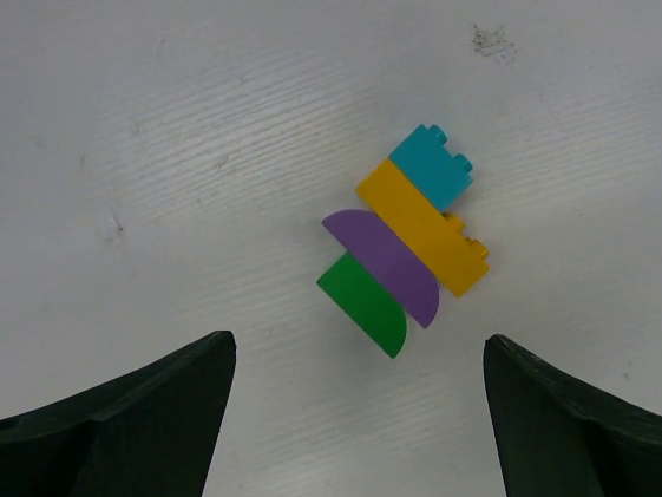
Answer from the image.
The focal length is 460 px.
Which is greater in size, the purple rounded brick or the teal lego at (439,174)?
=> the purple rounded brick
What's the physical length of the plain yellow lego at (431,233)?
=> 6.2 cm
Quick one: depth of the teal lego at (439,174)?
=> 18.7 cm
